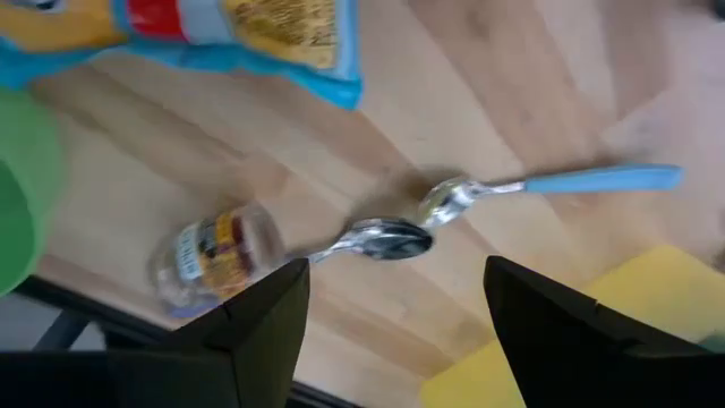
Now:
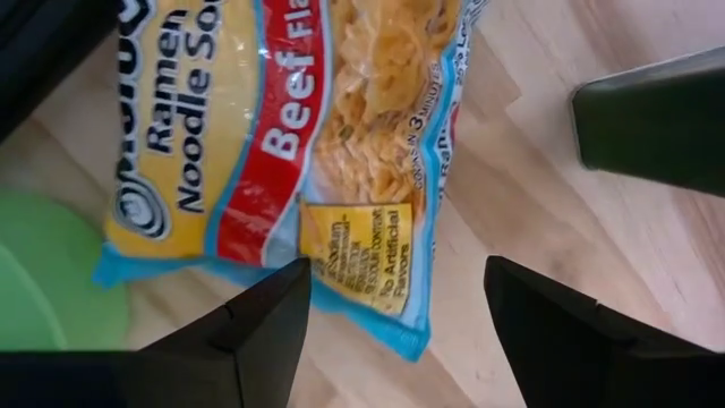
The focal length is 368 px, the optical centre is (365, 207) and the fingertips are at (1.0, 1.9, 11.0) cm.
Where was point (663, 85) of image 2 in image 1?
out of view
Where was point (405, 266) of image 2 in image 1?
[332, 10]
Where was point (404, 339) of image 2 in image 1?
[341, 93]
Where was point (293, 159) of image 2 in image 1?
out of view
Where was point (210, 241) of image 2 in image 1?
[119, 6]
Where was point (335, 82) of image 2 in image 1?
out of view
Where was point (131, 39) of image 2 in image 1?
out of view
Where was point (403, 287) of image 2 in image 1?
[333, 34]
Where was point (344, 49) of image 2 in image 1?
out of view
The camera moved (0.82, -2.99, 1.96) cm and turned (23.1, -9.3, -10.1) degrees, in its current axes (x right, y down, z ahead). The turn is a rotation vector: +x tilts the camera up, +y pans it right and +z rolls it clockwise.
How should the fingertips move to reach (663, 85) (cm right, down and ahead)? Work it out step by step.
Same point in image 1: out of view, so can't triangulate
Estimated depth ≈ 9.0 cm
Right of the camera = (x - centre x) * depth / focal length = (663 - 365) * 9.0 / 368 = 7.3 cm
Down from the camera = (y - centre y) * depth / focal length = (85 - 207) * 9.0 / 368 = -3.0 cm
From the fingertips = (right, down, depth) - fingertips = (7.3, -3.0, 9.0) - (1.0, 1.9, 11.0) = (6.3, -4.9, -2.0) cm
Would closing now pinch that exact spot? no
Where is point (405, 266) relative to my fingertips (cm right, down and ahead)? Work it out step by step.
Same point in image 1: (332, 10)
Lens distortion: small
With the camera's turn undone = (332, 10) rotated by (-23.1, 9.3, 10.1) degrees = (412, 176)
Disparity in y = 176 - 266 = -90 px
Pixels from centre = 176 - 207 = -31 px
Depth = (focal length * move down - pixels from centre * move ahead) / disparity = (368 * (-2.99) - (-31) * 1.96) / (-90) = (-1100.32 - (-60.76)) / (-90) = -1039.56 / (-90) = 11.6 cm
Right of the camera = (x - centre x) * depth / focal length = (405 - 365) * 11.6 / 368 = 1.3 cm
Down from the camera = (y - centre y) * depth / focal length = (266 - 207) * 11.6 / 368 = 1.9 cm
From the fingertips = (right, down, depth) - fingertips = (1.3, 1.9, 11.6) - (1.0, 1.9, 11.0) = (0.3, 0.0, 0.6) cm
Would closing now pinch that exact spot? maybe
